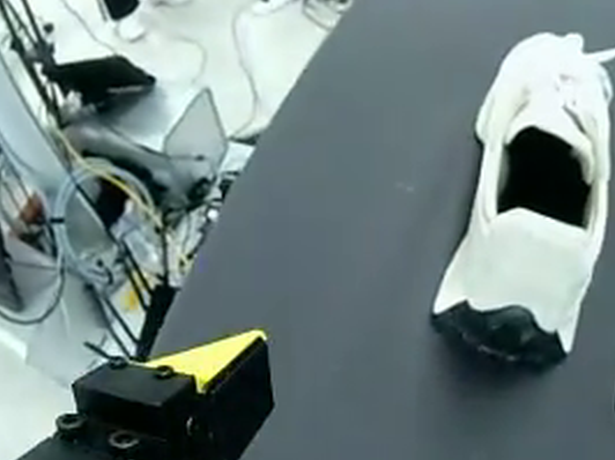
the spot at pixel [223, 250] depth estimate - 366 millimetres.
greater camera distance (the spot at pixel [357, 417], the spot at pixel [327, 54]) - The spot at pixel [327, 54].
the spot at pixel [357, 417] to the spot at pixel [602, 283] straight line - 191 millimetres.
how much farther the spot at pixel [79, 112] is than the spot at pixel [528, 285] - 968 millimetres.
